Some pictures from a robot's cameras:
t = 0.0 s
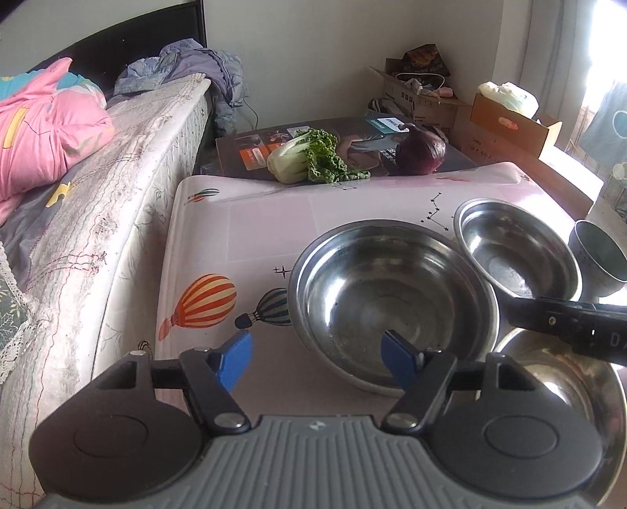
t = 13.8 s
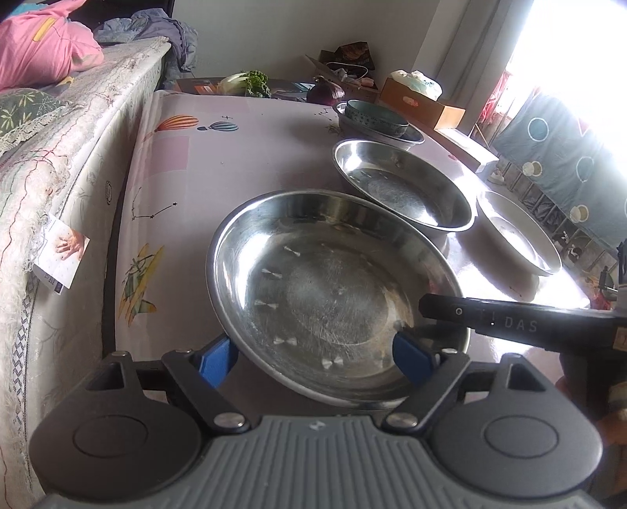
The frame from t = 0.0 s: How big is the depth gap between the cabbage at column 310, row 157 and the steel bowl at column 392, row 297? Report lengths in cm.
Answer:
18.6 centimeters
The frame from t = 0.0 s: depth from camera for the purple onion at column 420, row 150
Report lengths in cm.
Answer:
47.3 centimeters
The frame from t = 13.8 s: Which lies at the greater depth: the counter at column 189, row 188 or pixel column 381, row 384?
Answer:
the counter at column 189, row 188
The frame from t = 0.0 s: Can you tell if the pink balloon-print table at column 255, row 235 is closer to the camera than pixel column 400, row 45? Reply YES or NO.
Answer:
YES
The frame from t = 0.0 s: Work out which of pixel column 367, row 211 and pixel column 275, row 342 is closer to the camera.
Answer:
pixel column 275, row 342
